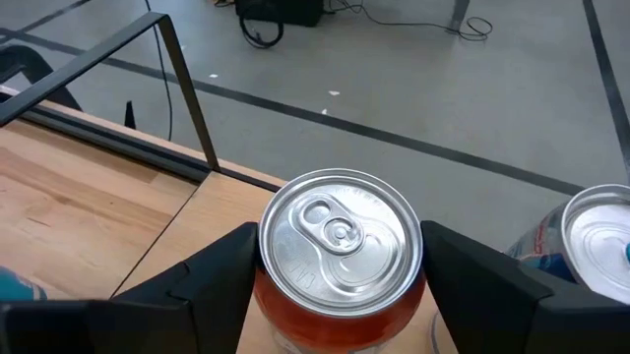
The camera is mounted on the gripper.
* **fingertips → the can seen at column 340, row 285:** 2 cm.
